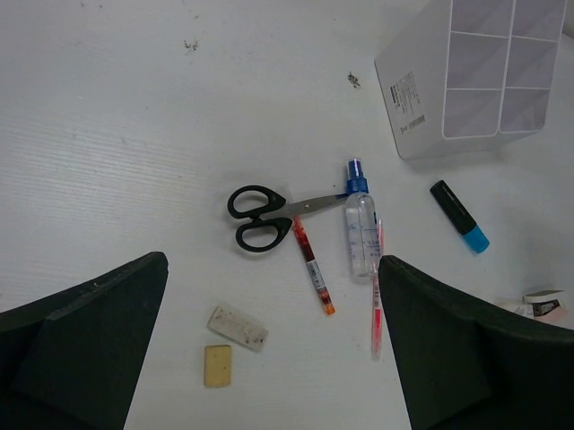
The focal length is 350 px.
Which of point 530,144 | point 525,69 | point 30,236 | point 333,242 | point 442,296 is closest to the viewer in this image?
point 442,296

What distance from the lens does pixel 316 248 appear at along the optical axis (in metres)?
0.37

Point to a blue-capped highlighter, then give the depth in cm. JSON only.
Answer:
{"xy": [459, 216], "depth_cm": 43.9}

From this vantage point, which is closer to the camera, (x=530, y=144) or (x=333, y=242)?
(x=333, y=242)

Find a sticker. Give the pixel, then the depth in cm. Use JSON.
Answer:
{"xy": [408, 104], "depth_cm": 41.1}

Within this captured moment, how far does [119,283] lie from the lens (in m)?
0.11

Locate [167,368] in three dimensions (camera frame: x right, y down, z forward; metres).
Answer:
(-0.099, 0.126, 0.297)

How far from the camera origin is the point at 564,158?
0.58m

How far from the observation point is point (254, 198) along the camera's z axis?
356mm

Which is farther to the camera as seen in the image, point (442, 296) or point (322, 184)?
point (322, 184)

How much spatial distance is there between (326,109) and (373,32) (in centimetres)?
15.0

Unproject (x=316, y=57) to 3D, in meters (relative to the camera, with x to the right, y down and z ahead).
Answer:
(0.040, -0.196, 0.420)

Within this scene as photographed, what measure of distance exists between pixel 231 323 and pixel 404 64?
1.134ft

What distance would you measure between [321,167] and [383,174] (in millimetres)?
85

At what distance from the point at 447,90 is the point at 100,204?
36.0 centimetres

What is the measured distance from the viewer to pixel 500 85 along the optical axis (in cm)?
40.1

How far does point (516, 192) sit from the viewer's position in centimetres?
51.4

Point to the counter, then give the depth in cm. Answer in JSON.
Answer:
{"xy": [108, 135], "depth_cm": 31.5}

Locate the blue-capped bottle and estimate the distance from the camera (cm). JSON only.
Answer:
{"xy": [361, 227], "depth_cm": 37.2}

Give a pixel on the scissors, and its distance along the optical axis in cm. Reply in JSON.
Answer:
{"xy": [260, 218], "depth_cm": 33.7}

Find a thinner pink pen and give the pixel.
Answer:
[376, 296]

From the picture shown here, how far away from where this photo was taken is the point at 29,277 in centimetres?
27.2

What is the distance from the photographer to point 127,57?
335 mm
